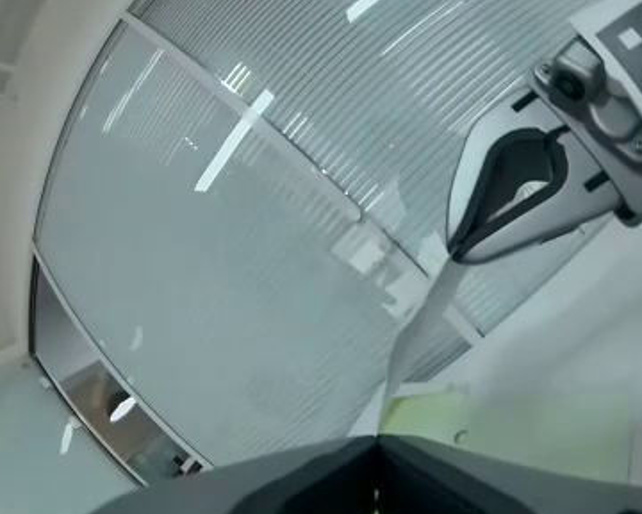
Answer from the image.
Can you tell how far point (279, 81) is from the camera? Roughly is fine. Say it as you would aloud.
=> Five hundred sixty-nine millimetres
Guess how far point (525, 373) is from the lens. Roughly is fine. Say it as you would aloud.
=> Three hundred ten millimetres
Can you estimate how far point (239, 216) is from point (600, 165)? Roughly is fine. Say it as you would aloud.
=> Six hundred forty-two millimetres
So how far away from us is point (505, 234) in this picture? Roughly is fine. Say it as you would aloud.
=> One hundred thirty-four millimetres
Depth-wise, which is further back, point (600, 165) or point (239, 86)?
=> Point (239, 86)
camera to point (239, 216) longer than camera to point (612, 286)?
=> Yes
